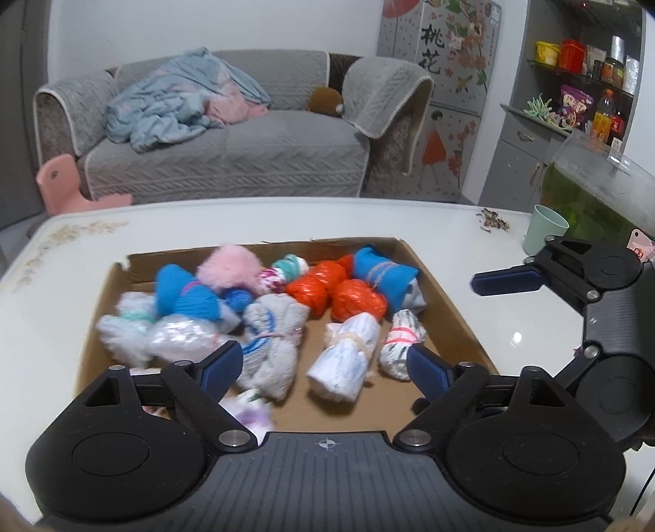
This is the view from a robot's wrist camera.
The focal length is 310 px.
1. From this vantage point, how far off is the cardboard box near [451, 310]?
26.8 centimeters
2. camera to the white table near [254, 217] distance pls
45.0 centimeters
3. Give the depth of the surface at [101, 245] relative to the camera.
36.0 centimeters
